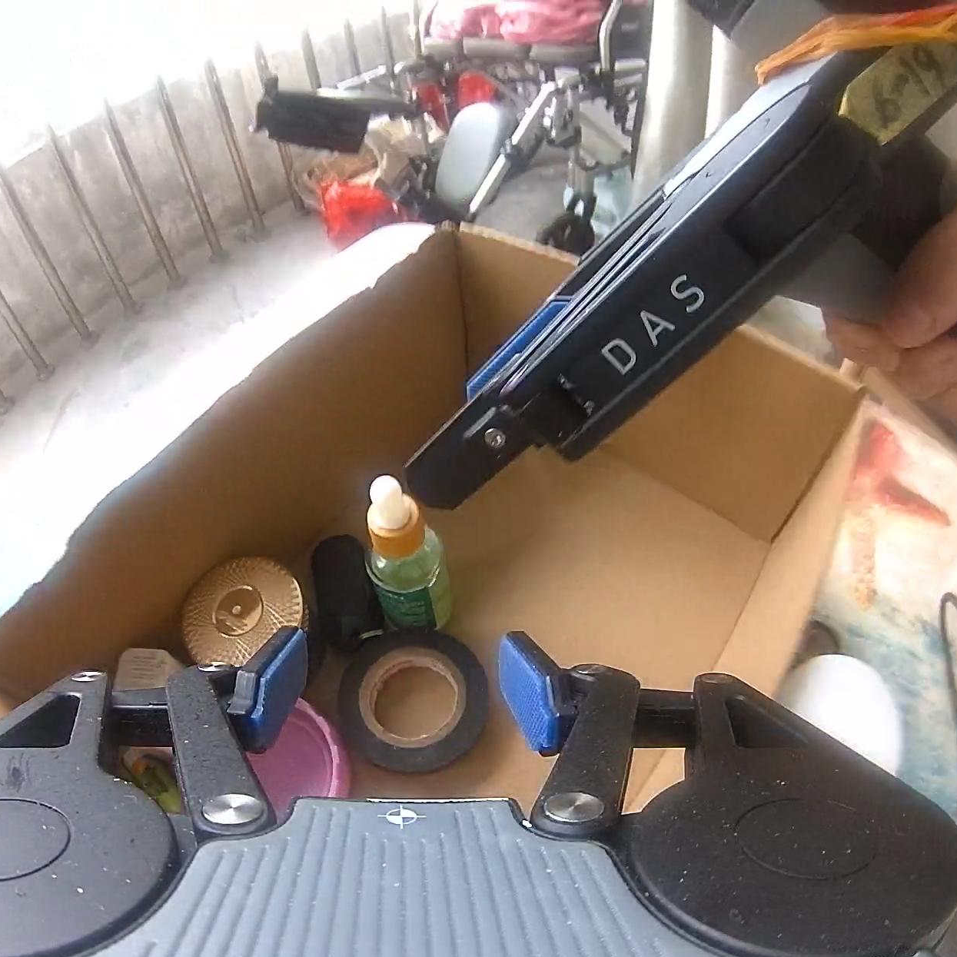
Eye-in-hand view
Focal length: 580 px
[request] Can I get the width of the black tape roll seen at (391, 653)?
[reply] Roughly 7.0 centimetres.
[request] Depth reading at the cardboard box?
[reply] Estimated at 29.7 centimetres.
[request] What's the distance from my viewpoint to the black tape roll seen at (391, 653)?
[reply] It's roughly 27.3 centimetres from the lens.
